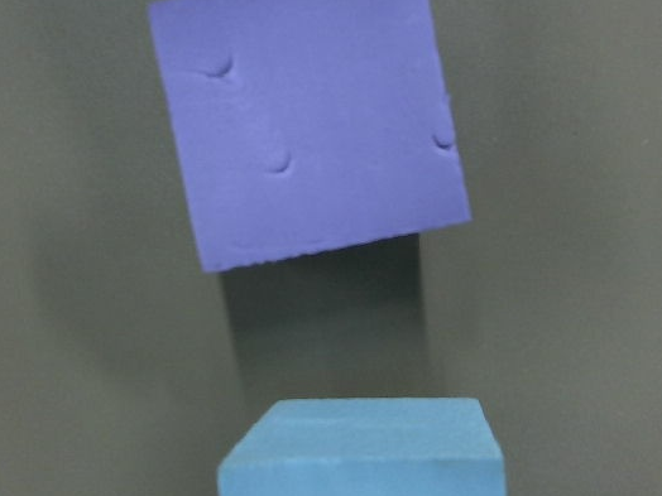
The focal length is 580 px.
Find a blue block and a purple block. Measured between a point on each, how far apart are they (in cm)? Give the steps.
Blue block: pixel (361, 462), depth ≈ 11.6 cm
Purple block: pixel (311, 110), depth ≈ 12.8 cm
Difference across the image ≈ 7.3 cm
Depth difference = 12.8 − 11.6 = 1.2 cm
Total distance = √(difference across the image² + depth difference²) = √(7.3² + 1.2²) = 7.4 cm
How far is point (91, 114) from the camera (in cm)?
18.5
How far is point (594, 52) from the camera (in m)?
0.189
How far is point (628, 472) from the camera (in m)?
0.197
